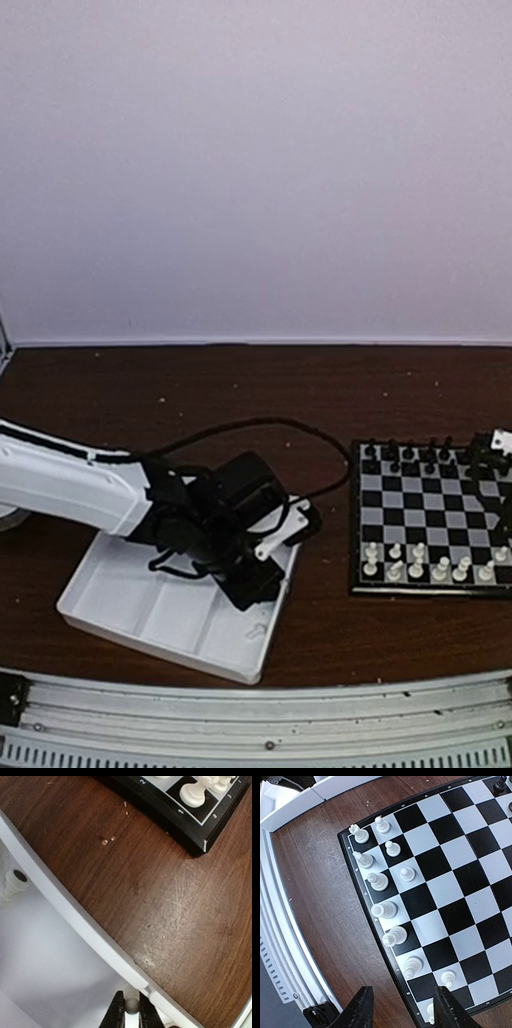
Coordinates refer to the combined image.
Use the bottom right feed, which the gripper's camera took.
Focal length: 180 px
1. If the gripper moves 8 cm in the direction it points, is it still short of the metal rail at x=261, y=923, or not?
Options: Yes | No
Yes
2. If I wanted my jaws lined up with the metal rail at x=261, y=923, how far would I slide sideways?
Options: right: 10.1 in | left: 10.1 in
left: 10.1 in
